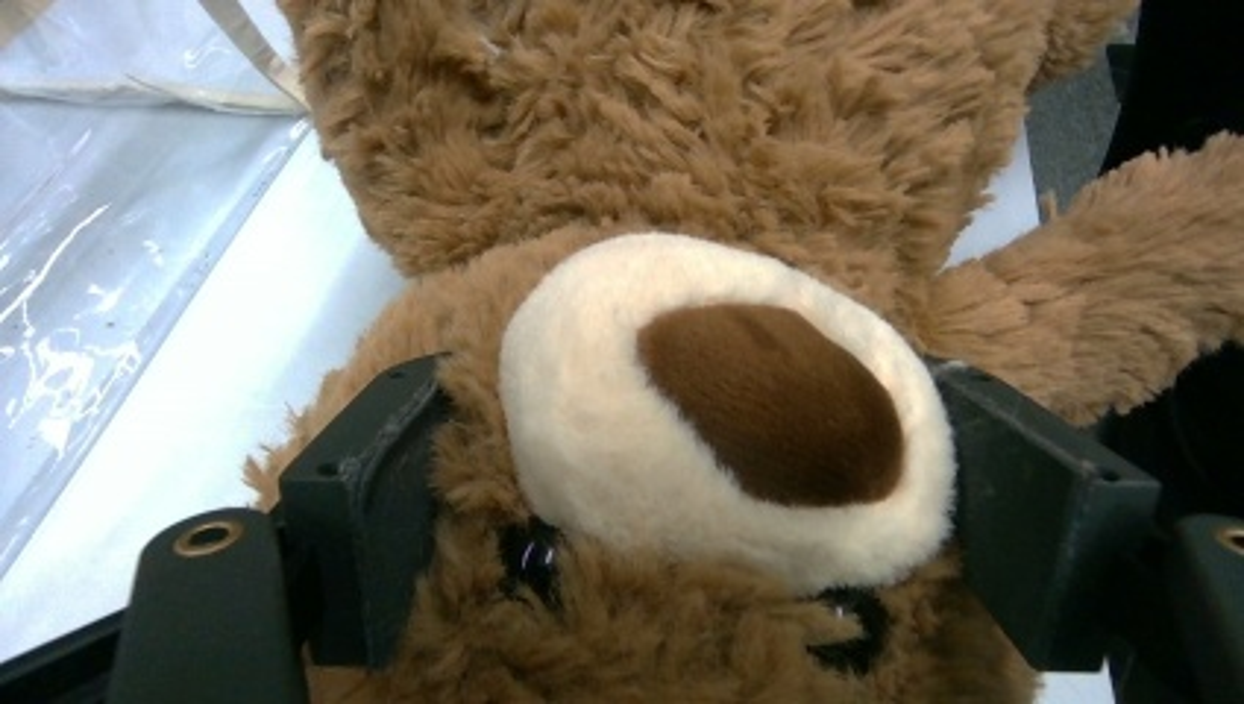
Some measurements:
(1) After a quarter turn clockwise of the image, which of the bear or the cream muzzle lies closer to the right edge?
Solution: the bear
(2) Moving the bear and the cream muzzle only sideways so that one eclipses the other as seen from the camera, which gets eclipsed, the bear or the cream muzzle?
Solution: the bear
(3) Were the two exactly the same model, which would appear tinier in this gripper's view, the bear or the cream muzzle?
Solution: the bear
